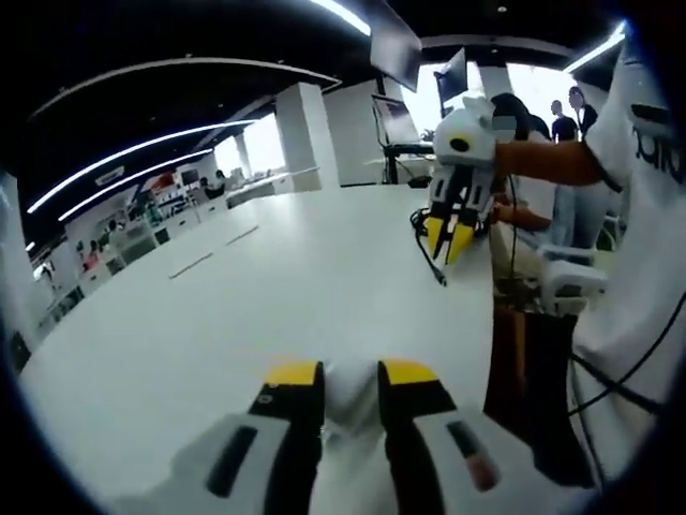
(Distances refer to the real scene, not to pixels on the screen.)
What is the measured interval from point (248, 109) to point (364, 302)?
18.937 feet

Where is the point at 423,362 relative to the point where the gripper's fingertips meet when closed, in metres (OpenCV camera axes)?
(0.062, 0.032, 0.032)

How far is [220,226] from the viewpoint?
2.542 feet

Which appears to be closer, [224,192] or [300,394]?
[300,394]

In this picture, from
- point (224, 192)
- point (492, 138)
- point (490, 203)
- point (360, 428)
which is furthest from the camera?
point (224, 192)

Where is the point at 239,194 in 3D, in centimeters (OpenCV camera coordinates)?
(-158.7, -89.7, 293.8)

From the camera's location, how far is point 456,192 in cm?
26.1

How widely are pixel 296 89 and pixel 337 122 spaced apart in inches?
52.17

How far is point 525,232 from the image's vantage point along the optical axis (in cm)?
65.2

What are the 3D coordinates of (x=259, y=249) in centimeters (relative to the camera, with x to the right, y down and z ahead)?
(-18.6, -1.5, 45.0)

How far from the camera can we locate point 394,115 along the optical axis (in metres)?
0.86

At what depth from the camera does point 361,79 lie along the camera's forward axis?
12.954 ft

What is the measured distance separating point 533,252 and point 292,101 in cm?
478.6

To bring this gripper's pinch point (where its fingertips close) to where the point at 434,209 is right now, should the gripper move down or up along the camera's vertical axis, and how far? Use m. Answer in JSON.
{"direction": "up", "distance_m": 0.107}

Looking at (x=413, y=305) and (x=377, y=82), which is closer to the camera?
(x=413, y=305)

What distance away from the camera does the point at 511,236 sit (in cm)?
69.8

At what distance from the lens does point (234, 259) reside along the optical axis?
1.409 feet

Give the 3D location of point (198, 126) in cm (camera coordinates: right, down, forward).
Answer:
(-347.4, -302.2, 372.7)

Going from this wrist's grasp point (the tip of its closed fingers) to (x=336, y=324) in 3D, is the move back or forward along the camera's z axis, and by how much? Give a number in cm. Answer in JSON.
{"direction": "forward", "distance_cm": 9.1}

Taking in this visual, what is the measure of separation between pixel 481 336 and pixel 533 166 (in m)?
0.28

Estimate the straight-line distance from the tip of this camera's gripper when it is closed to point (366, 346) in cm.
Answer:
6.8

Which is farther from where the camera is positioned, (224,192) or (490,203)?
(224,192)

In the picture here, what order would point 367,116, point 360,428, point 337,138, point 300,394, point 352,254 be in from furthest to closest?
point 337,138 → point 367,116 → point 352,254 → point 360,428 → point 300,394

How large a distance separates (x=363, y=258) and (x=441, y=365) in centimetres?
20.7

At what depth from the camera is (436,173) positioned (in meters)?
0.27

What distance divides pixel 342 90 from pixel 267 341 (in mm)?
5575

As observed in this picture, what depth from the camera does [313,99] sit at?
3.85 m
